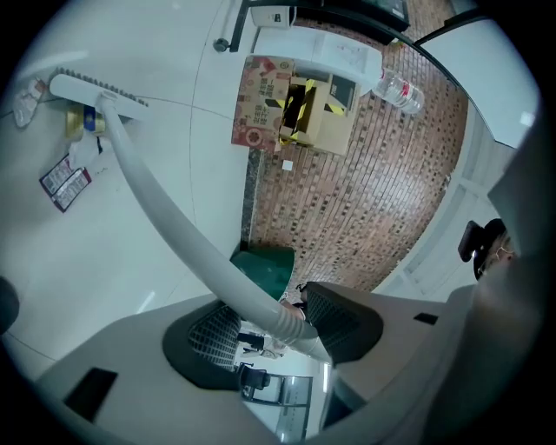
- From the camera, how far is the cardboard box seen at <295, 104> in mm? Leave out the unit.
= 624
- From the camera's viewpoint, is the surface at <324, 304> closer in than the surface at <194, 201>?
= yes
- whats closer to the camera the surface at <231, 128> or the surface at <160, 285>
= surface at <160, 285>
- Between the surface at <194, 259> and the surface at <268, 162>, what's closest to the camera?
= surface at <194, 259>
- Give an estimate of the distance between the surface at <231, 128> and the cardboard box seen at <295, 104>. Report lengths in mm. Leave out the unit.
= 420
- What depth would a depth sensor at the camera report for the surface at <327, 146> in mm? Leave out the unit.
= 766
